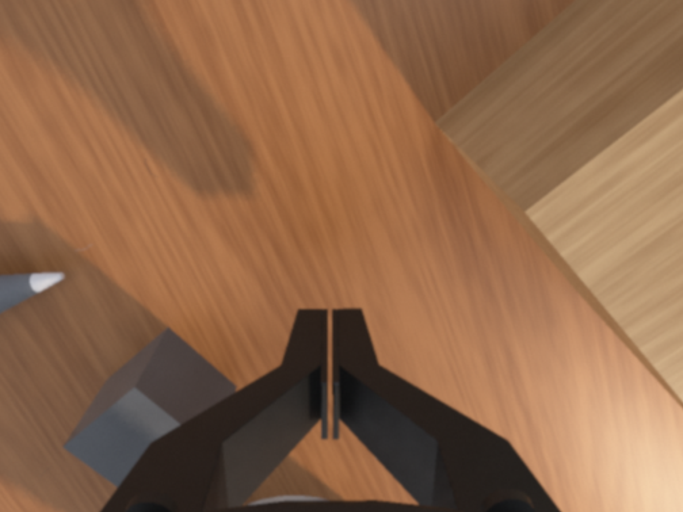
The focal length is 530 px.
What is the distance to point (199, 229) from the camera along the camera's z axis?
0.14 meters

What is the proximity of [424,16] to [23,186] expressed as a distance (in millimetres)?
104

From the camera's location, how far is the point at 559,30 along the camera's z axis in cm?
10.7

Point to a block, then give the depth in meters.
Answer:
(145, 404), 0.124 meters

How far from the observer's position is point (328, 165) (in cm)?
12.8

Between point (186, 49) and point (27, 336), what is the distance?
0.09 meters

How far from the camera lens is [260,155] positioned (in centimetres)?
12.7

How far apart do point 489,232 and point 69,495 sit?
15.2cm

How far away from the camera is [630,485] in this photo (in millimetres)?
170

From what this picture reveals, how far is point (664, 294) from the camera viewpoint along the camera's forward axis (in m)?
0.07

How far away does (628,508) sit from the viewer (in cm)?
17.4

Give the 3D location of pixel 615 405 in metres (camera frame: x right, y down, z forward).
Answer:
(0.080, 0.043, 0.158)

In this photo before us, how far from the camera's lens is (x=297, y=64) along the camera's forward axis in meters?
0.12

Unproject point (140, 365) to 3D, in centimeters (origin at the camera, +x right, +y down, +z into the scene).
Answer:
(-5.1, 2.7, 13.5)

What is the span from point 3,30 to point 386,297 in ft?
0.36
